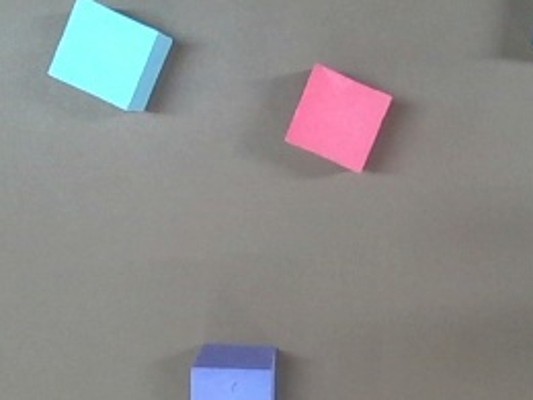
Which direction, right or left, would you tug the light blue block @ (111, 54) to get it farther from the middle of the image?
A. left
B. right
A. left
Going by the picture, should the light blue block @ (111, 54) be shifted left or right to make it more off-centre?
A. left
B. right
A. left
